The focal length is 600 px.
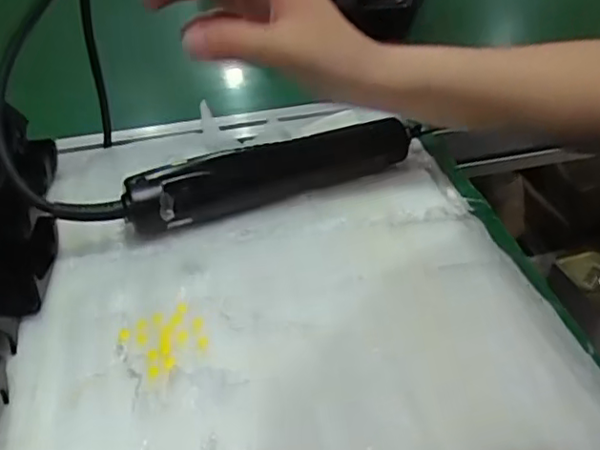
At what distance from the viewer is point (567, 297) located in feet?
3.455

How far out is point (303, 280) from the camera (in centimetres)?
34.7

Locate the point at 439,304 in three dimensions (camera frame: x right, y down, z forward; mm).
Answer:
(77, 44, 331)

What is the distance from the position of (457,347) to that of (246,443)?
4.58 inches

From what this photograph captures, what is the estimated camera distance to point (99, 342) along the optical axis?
314mm

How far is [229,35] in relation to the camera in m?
0.319

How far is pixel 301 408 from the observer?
0.933 feet

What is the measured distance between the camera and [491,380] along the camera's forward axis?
0.292 meters

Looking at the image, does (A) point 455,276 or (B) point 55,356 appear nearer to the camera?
(B) point 55,356

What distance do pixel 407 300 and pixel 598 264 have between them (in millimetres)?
896

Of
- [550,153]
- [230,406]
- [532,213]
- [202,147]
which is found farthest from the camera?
[532,213]

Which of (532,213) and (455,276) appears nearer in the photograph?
(455,276)

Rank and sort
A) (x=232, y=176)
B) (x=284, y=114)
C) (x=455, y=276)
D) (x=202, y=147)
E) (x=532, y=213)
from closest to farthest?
(x=455, y=276), (x=232, y=176), (x=202, y=147), (x=284, y=114), (x=532, y=213)

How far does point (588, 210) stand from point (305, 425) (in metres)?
1.165

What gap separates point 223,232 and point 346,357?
0.121m

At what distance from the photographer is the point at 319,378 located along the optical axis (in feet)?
0.974

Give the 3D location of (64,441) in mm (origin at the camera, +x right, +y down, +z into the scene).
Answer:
(-108, 99, 274)

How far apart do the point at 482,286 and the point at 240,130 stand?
0.240m

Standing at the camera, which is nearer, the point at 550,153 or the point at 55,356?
the point at 55,356

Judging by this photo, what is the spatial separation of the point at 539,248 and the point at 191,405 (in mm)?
1081

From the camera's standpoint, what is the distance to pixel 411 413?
281mm

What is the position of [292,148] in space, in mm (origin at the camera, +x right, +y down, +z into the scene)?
(-5, -51, 399)

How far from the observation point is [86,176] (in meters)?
0.429
